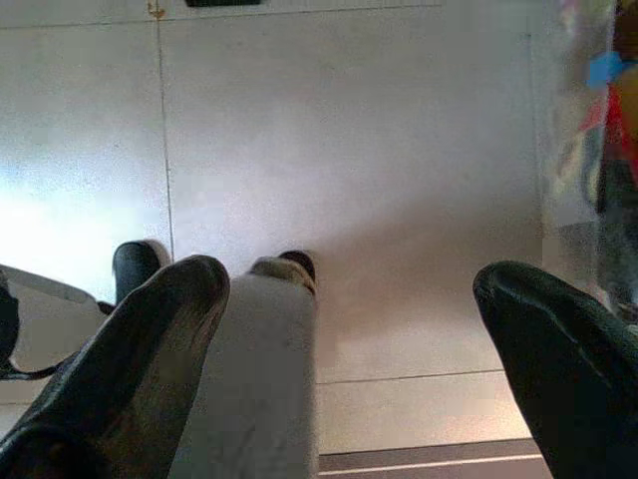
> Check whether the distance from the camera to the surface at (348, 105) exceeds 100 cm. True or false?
false
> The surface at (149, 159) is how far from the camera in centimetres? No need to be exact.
about 61 cm
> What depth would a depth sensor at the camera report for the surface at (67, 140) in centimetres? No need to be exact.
about 61 cm
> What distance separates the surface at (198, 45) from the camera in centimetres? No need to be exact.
about 61 cm
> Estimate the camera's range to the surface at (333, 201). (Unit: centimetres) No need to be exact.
about 62 cm
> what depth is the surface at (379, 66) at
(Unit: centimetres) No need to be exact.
about 61 cm
